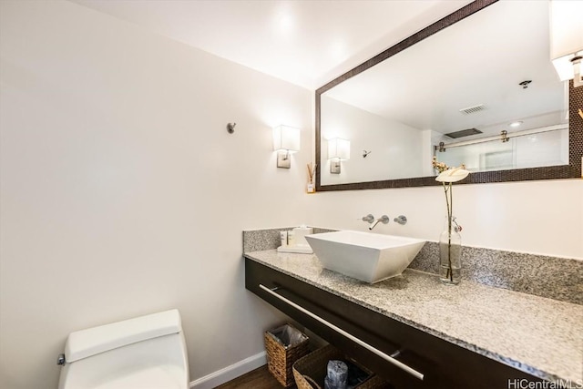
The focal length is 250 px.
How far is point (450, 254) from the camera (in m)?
1.121
